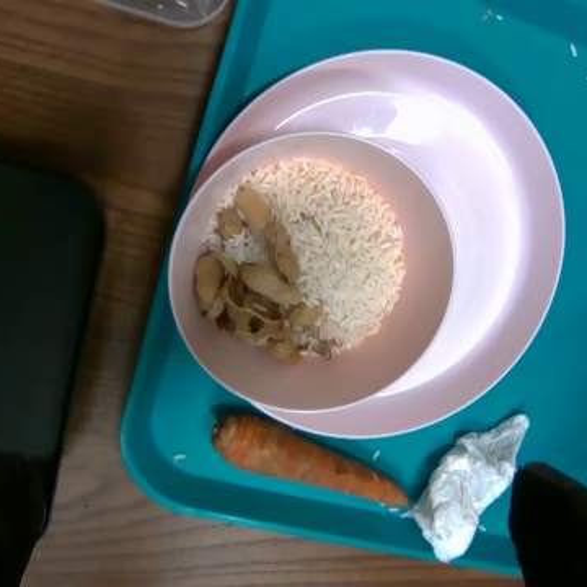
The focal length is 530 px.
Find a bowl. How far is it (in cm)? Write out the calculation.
Location: (315, 385)
Edges: (168, 272), (452, 272)
Apparent size = 452 - 168 = 284 px
True size ~ 12.1 cm
Distance = focal length * true size / apparent size = 530 * 12.1 / 284 = 22.6 cm
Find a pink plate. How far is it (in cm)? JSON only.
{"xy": [401, 98], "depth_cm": 24.6}
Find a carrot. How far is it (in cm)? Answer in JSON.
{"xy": [256, 445], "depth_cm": 26.3}
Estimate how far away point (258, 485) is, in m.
0.299
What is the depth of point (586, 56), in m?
0.259
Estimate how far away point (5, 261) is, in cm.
24.6
